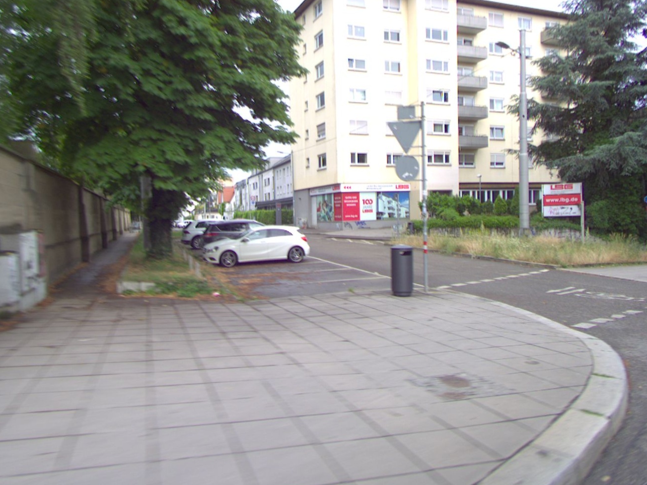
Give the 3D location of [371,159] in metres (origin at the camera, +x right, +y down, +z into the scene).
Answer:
(4.23, -7.29, 44.93)

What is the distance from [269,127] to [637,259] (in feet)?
53.7

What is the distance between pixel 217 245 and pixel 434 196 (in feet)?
87.1

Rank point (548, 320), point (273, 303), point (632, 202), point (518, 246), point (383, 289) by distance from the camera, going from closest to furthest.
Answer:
point (548, 320) < point (273, 303) < point (383, 289) < point (518, 246) < point (632, 202)

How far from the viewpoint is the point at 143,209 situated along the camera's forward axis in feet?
52.8

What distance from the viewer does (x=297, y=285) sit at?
521 inches

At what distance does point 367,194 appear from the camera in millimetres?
45183

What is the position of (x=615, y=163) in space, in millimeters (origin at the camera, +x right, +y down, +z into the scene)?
(18040, -4768, 32088)

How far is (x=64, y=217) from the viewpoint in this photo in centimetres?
1539

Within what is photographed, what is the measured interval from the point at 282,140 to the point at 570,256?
1085cm

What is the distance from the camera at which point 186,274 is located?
12642 millimetres

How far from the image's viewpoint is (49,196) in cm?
1305

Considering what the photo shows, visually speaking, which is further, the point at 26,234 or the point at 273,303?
the point at 273,303

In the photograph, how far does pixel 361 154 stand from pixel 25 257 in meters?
40.6

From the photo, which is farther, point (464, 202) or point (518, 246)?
point (464, 202)

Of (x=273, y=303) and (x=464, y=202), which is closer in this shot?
(x=273, y=303)

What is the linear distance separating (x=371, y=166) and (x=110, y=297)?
120ft

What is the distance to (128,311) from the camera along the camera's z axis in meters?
8.77

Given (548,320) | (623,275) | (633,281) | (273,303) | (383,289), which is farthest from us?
(623,275)

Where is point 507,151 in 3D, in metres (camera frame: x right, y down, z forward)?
(18.54, -8.91, 51.68)

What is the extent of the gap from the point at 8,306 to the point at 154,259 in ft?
24.3

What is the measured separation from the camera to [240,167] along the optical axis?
1336 centimetres

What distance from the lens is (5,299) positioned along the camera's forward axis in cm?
768
